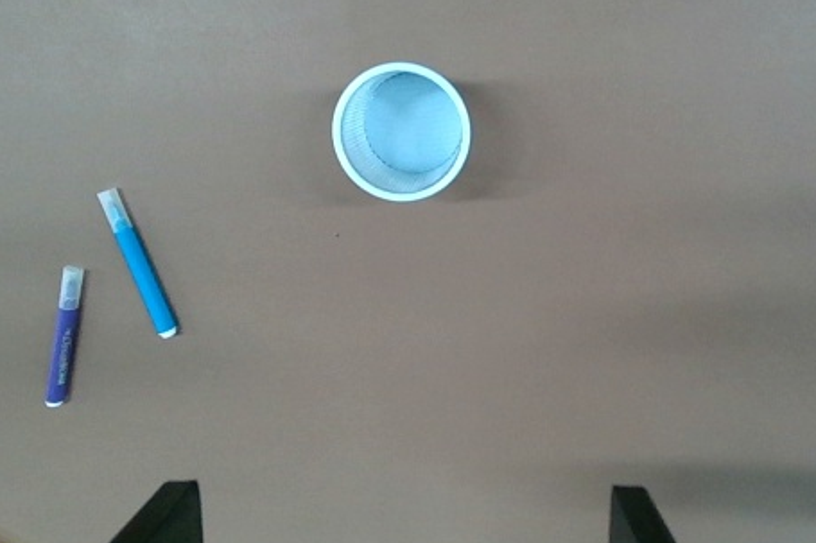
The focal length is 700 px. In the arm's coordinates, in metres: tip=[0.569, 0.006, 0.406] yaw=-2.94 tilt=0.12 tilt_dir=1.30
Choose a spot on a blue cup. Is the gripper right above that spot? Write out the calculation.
Blue cup: pixel (404, 135)
Spot straight below the gripper: (468, 211)
Error right in the image ≈ -0.050 m
Error up in the image ≈ 0.061 m
Image right, in the arm's axes = (cos(yaw), sin(yaw)) = (cos(-2.94), sin(-2.94)) = (-0.980, -0.200)
Image up, in the arm's axes = (-sin(yaw), cos(yaw)) = (0.200, -0.980)
Move = error right × image right + error up × image up = -0.050 × (-0.980, -0.200) + 0.061 × (0.200, -0.980) = (0.061, -0.050) m
Target = tip + move = (0.569, 0.006) + (0.061, -0.050) = (0.630, -0.044) m
Distance to move = √(0.061² + (-0.050)²) = 0.079 m
Lined up (within 0.02 m)? 0.079 ≥ 0.02, so no
